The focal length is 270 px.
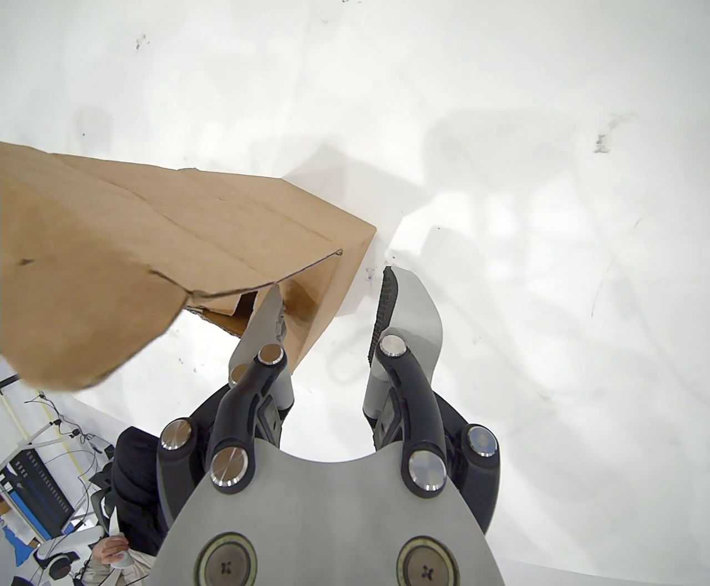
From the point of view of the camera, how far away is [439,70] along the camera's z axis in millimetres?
137

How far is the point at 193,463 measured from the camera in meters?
0.067

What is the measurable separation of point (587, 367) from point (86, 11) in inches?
19.00

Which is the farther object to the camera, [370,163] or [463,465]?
[370,163]

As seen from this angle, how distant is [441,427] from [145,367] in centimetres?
39.1

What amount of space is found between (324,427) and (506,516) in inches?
7.12

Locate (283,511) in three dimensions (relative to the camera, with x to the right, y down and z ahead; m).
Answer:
(-0.010, 0.045, 0.052)

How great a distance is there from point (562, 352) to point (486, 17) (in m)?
0.196

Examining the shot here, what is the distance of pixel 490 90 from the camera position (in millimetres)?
132

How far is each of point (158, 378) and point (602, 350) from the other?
440 mm

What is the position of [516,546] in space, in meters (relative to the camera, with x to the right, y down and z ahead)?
(0.171, 0.242, 0.219)

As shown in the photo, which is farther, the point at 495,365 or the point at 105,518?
the point at 105,518

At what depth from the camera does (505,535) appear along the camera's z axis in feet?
0.723

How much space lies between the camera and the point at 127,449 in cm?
89.8

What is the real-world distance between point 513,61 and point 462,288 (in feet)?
0.415

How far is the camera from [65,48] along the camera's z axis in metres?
0.225

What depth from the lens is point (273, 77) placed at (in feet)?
0.559

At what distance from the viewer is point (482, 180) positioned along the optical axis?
0.147 metres

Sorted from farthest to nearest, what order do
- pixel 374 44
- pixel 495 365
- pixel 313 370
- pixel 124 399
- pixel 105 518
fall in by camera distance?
pixel 105 518 > pixel 124 399 > pixel 313 370 > pixel 495 365 > pixel 374 44

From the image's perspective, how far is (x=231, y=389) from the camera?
0.079 metres

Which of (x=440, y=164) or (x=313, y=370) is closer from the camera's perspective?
(x=440, y=164)

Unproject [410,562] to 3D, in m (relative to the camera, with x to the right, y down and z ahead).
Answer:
(0.014, 0.050, 0.044)

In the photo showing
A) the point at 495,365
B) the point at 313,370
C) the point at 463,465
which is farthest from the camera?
the point at 313,370
